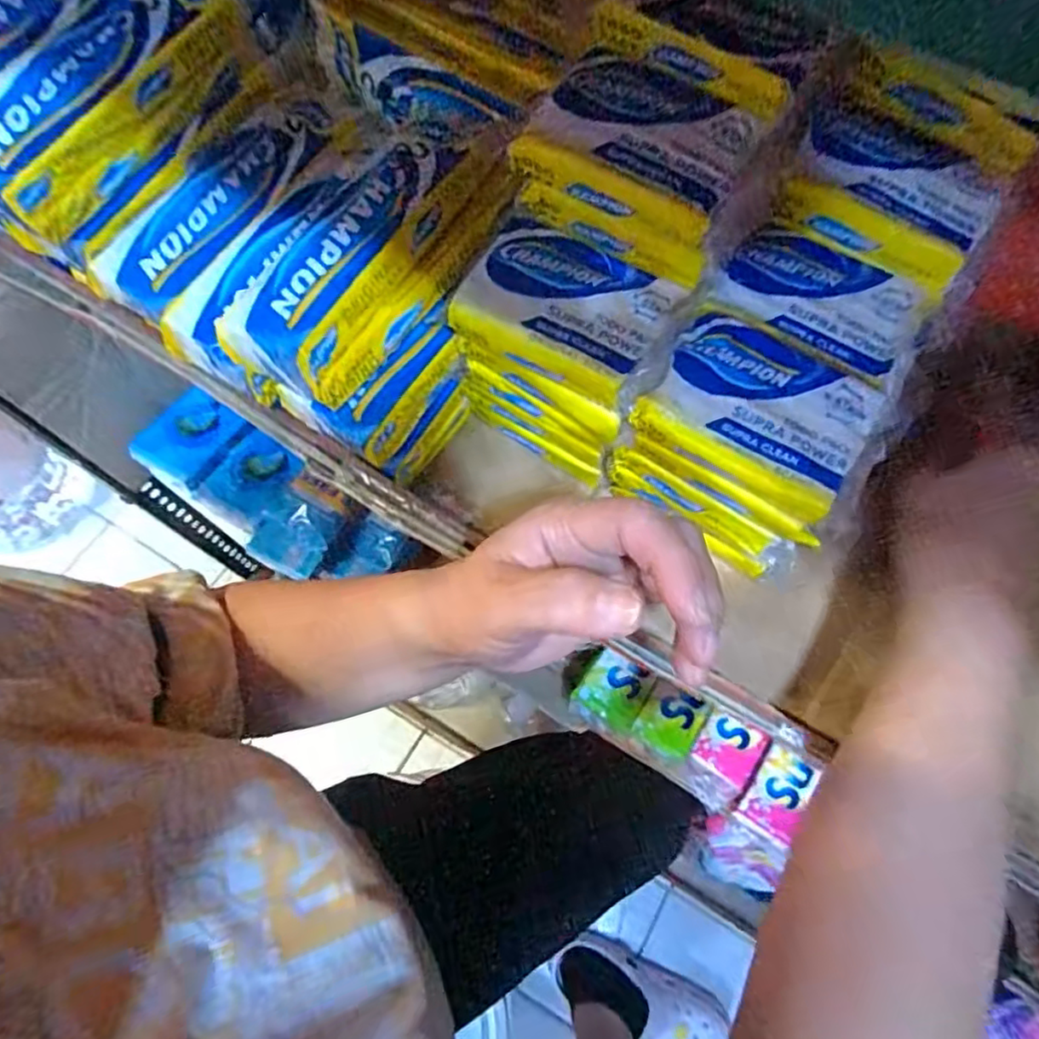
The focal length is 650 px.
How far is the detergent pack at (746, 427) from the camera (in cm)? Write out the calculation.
Opposite edges: (636, 396), (835, 502)
Physical span ≈ 10.4 cm
Span in the image = √((835 - 636)² + (502 - 396)²) = 225 px
Depth = focal length × physical span / span in the image = 650 × 10.4 / 225 = 30.0 cm
